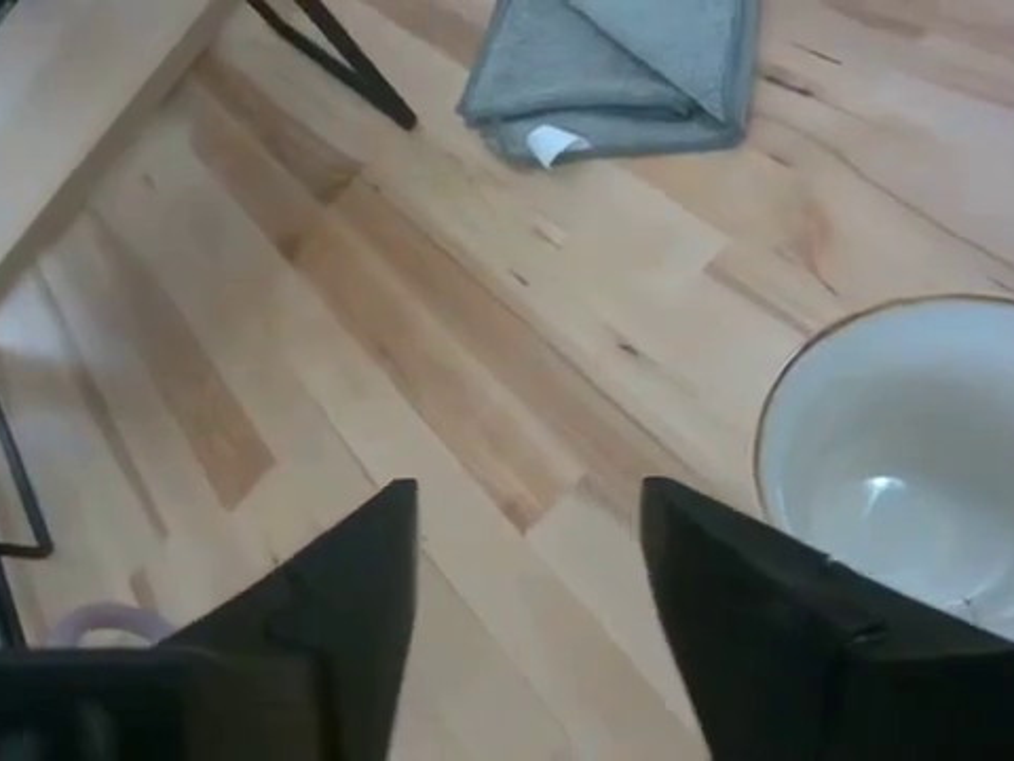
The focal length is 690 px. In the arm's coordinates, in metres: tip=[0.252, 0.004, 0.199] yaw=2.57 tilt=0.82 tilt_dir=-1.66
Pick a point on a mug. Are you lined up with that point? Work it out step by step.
Mug: at (934, 379)
Spot straight below the gripper: (717, 583)
Offset right in the picture ≈ 0.083 m
Offset up in the picture ≈ 0.057 m
Picture right, in the arm's axes = (cos(yaw), sin(yaw)) = (cos(2.57), sin(2.57)) = (-0.841, 0.541)
Picture up, in the arm's axes = (-sin(yaw), cos(yaw)) = (-0.541, -0.841)
Move = offset right × picture right + offset up × picture up = 0.083 × (-0.841, 0.541) + 0.057 × (-0.541, -0.841) = (-0.101, -0.003) m
Target = tip + move = (0.252, 0.004) + (-0.101, -0.003) = (0.151, 0.001) m
Distance to move = √((-0.101)² + (-0.003)²) = 0.101 m
Lined up (within 0.02 m)? 0.101 ≥ 0.02, so no
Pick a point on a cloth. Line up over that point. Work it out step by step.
Cloth: at (624, 72)
Spot straight below the gripper: (717, 583)
Offset right in the picture ≈ -0.015 m
Offset up in the picture ≈ 0.269 m
Picture right, in the arm's axes = (cos(yaw), sin(yaw)) = (cos(2.57), sin(2.57)) = (-0.841, 0.541)
Picture up, in the arm's axes = (-sin(yaw), cos(yaw)) = (-0.541, -0.841)
Move = offset right × picture right + offset up × picture up = -0.015 × (-0.841, 0.541) + 0.269 × (-0.541, -0.841) = (-0.133, -0.234) m
Target = tip + move = (0.252, 0.004) + (-0.133, -0.234) = (0.119, -0.230) m
Distance to move = √((-0.133)² + (-0.234)²) = 0.269 m
Already lined up (within 0.02 m)? 0.269 ≥ 0.02, so no
